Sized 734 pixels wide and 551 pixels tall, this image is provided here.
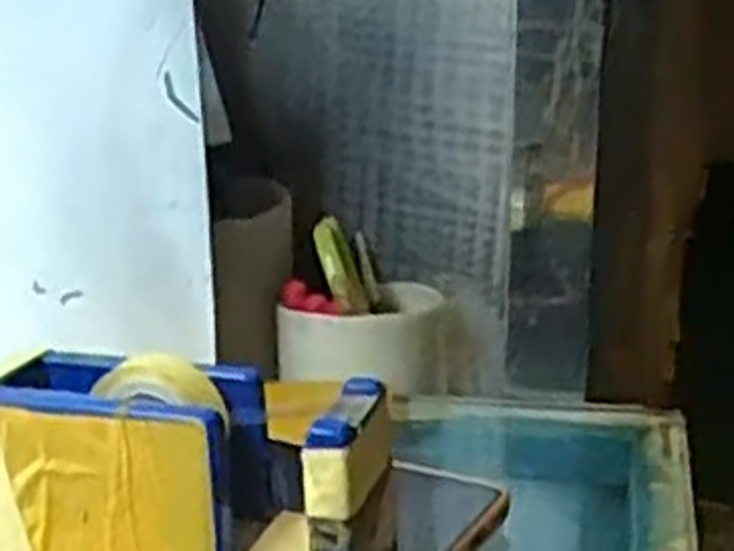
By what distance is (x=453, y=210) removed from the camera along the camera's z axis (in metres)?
0.659

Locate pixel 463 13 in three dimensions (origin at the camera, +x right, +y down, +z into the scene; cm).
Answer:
(4.6, -12.8, 63.1)

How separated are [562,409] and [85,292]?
9.14 inches

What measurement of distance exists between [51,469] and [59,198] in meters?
0.233

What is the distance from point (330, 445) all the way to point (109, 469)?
72mm

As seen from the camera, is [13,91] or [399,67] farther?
[399,67]

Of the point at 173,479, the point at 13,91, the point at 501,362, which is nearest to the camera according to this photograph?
the point at 173,479

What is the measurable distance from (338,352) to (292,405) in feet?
0.159

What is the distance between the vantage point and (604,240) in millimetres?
596

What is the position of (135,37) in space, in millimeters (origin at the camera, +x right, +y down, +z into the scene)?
(-98, -101, 536)

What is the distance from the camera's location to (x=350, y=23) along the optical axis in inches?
25.85

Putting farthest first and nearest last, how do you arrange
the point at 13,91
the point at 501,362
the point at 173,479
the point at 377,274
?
1. the point at 377,274
2. the point at 501,362
3. the point at 13,91
4. the point at 173,479

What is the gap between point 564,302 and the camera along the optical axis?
61.4 centimetres

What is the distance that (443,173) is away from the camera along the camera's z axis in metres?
0.660

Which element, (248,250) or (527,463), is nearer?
(527,463)

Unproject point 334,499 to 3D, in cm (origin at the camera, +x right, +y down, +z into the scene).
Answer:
(-0.9, 6.3, 35.1)

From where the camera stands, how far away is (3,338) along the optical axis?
24.41 inches

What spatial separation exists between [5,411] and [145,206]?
8.25 inches

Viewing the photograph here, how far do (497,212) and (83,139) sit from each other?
21.2cm

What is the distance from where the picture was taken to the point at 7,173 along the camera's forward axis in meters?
0.583

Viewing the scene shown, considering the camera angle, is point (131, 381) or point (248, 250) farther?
point (248, 250)

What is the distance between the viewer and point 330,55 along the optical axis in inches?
26.20

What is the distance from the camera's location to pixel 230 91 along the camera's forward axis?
679mm
